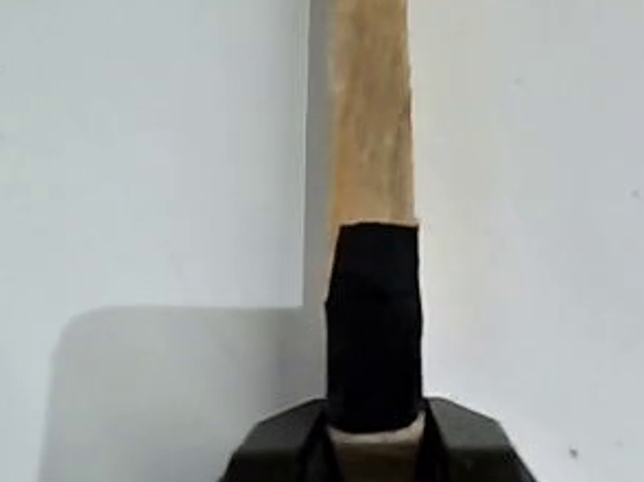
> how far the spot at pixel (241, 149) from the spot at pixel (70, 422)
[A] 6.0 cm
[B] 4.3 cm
A
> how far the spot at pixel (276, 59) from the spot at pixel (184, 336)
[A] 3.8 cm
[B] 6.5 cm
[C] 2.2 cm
B
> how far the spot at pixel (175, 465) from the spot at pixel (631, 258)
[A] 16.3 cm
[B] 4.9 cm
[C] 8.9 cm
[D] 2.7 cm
C
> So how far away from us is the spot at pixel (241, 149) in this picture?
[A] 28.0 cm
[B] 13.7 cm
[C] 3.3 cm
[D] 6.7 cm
B
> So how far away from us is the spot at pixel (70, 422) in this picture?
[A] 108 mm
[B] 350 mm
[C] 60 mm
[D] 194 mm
A
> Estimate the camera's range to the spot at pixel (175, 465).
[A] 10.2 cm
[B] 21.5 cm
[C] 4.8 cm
A
